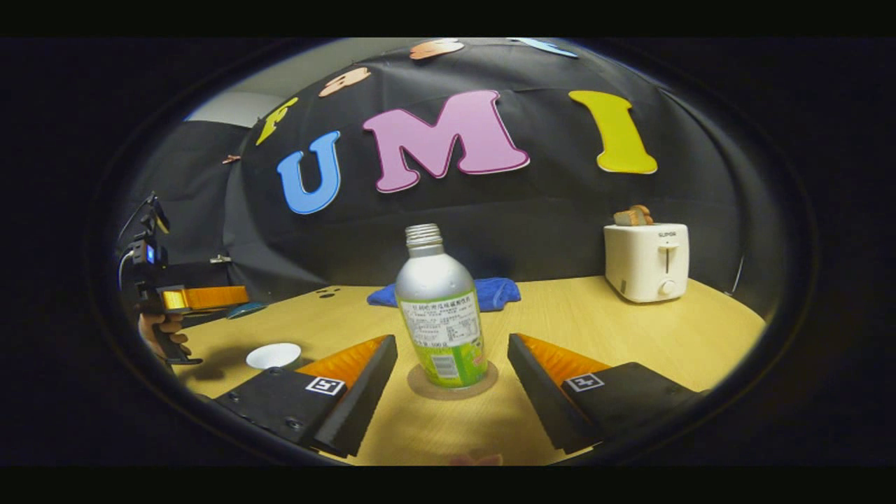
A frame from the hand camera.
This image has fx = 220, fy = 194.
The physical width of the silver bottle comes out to 6.8 cm.
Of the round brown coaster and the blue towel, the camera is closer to the round brown coaster.
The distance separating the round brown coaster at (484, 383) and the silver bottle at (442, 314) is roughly 11.9 cm.
